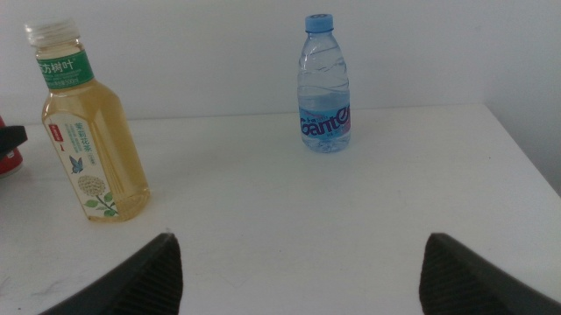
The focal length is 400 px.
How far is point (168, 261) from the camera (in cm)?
10.5
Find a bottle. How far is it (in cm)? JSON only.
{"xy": [84, 121], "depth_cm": 36.1}
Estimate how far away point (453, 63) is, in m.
0.578
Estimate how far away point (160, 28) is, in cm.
59.9
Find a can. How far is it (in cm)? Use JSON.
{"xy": [10, 162], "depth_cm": 54.4}
